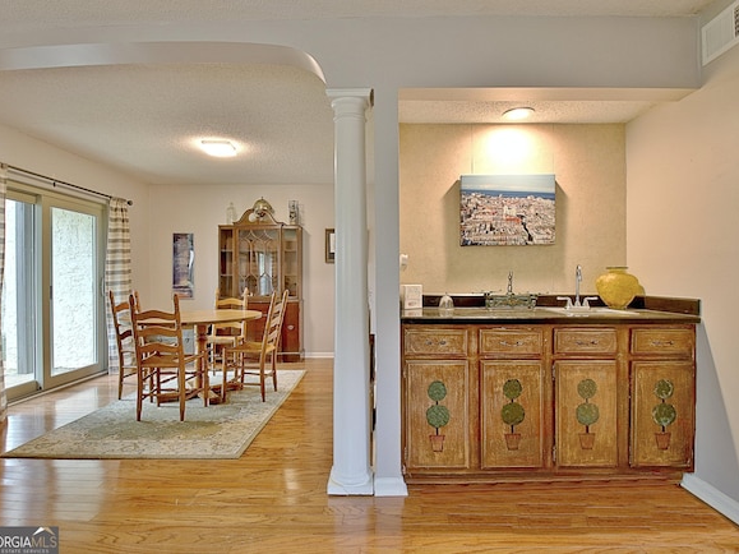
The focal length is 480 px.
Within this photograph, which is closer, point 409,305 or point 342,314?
point 342,314

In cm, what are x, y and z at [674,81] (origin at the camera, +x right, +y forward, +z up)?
(155, 236, 99)

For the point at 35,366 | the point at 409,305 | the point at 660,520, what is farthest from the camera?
the point at 35,366

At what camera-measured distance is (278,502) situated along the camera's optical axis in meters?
2.36

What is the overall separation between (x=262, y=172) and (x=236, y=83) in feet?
8.78

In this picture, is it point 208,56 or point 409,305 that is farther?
point 409,305

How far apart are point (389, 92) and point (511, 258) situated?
4.74 feet

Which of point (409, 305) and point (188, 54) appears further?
point (409, 305)

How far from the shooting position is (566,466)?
8.06 ft

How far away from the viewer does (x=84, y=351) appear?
211 inches

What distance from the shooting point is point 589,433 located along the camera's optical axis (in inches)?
96.6

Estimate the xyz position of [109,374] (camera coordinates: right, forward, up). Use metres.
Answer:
(-2.99, 5.57, -1.12)

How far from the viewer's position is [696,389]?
2.44 m

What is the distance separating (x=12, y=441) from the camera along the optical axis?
10.8 ft

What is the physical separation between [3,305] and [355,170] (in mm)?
3646

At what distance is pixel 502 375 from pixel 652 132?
1776 mm

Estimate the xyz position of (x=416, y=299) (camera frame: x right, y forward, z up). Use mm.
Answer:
(296, 2953, -139)

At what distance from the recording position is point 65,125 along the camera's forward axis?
4039 mm

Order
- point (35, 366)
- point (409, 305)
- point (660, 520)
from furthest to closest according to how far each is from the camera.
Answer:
point (35, 366)
point (409, 305)
point (660, 520)

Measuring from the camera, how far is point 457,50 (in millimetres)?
2384

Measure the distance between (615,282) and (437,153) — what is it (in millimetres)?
1407

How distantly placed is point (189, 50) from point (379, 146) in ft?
3.52

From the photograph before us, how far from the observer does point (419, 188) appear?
3190mm
